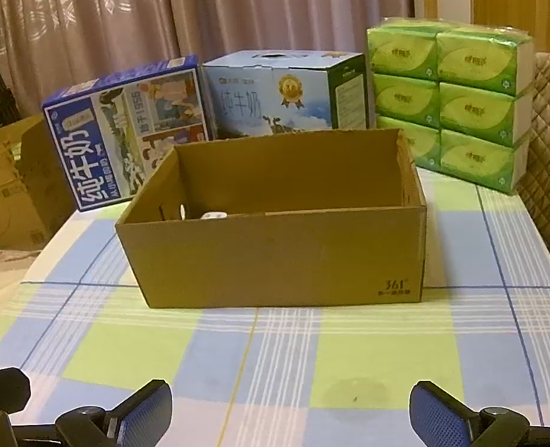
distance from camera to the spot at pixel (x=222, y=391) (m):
0.420
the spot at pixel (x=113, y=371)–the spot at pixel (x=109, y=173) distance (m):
0.421
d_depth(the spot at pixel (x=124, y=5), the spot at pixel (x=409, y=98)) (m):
0.865
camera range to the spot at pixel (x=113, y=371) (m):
0.458
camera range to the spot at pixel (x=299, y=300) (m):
0.503
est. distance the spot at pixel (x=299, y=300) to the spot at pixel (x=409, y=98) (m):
0.410
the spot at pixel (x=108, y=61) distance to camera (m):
1.712
